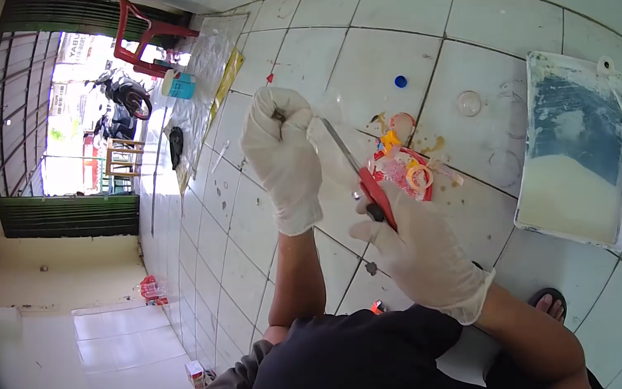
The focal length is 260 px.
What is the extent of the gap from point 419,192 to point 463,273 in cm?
37.0

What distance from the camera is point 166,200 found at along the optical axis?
1.836 meters

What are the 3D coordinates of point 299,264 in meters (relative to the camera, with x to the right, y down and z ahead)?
(-0.014, 0.081, 0.290)

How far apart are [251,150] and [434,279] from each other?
0.188 m

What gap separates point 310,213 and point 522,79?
537mm

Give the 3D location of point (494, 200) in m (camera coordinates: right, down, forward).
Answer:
(0.380, 0.018, 0.427)

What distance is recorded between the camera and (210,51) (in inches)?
51.76

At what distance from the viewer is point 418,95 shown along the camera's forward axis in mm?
529

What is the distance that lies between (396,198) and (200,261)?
1.431m

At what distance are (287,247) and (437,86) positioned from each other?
49.2cm

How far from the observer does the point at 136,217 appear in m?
2.860

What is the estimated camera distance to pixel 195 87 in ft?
4.614

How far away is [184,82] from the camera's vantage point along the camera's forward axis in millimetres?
1351

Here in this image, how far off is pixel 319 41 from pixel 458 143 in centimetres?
55.5

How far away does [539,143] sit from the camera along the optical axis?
334mm

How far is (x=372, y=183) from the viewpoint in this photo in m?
0.230

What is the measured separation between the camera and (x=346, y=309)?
2.279 feet

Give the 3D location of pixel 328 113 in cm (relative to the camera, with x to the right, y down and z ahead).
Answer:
(5.1, -23.7, 72.2)
